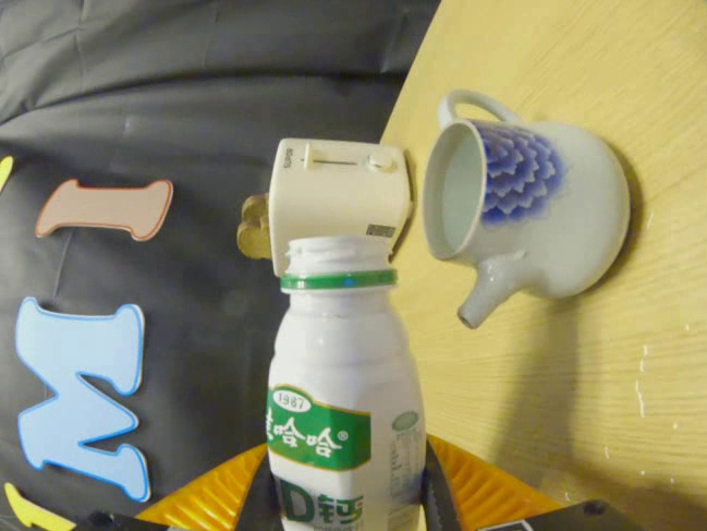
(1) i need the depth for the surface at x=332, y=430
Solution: 8.4 centimeters
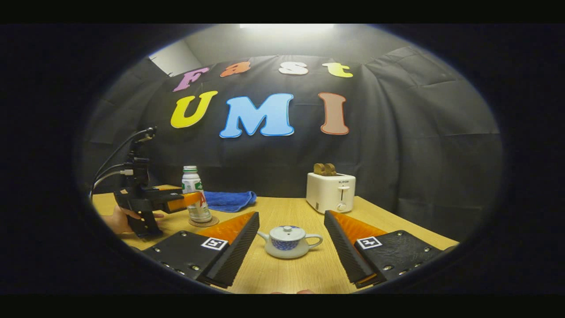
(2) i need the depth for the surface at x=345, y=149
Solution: 61.2 centimeters
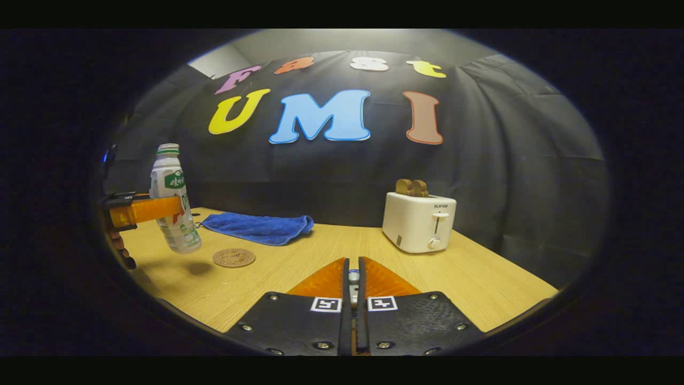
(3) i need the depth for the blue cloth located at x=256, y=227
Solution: 41.9 centimeters
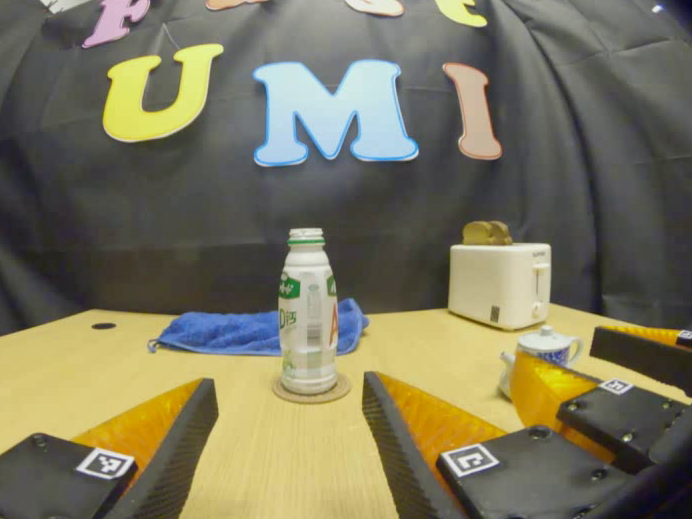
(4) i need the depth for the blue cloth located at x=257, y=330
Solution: 50.1 centimeters
